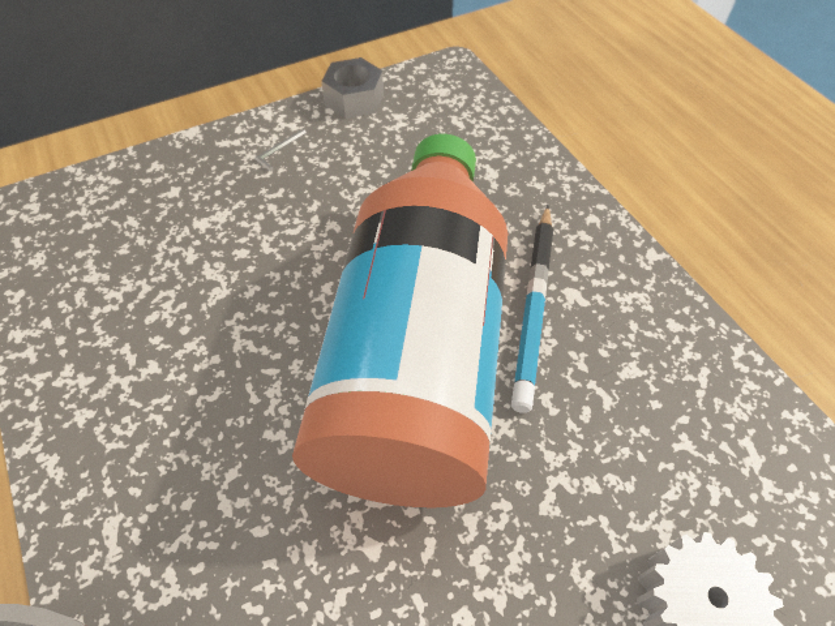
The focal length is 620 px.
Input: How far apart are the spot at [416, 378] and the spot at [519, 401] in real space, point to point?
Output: roughly 7.5 centimeters
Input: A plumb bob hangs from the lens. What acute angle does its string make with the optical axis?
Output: roughly 34°
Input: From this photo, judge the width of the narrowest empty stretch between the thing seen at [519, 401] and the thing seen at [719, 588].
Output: roughly 7.0 centimeters
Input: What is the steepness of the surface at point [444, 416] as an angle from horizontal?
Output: roughly 30°
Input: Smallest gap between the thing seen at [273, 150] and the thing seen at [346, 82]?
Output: roughly 2.5 centimeters
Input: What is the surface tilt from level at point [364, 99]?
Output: roughly 90°
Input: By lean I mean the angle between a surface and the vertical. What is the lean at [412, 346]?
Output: roughly 85°
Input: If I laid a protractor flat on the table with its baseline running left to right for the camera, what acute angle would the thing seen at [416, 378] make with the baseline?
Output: roughly 82°
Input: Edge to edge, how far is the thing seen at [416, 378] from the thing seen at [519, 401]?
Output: roughly 1.8 centimeters
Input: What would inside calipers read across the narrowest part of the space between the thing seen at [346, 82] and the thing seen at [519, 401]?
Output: roughly 12.1 centimeters
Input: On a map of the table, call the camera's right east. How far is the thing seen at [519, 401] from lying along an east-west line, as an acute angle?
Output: roughly 78°
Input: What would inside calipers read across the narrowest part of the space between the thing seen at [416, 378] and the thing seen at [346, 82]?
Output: roughly 7.8 centimeters
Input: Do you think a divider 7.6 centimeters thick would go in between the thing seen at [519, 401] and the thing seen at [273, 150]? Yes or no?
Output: yes
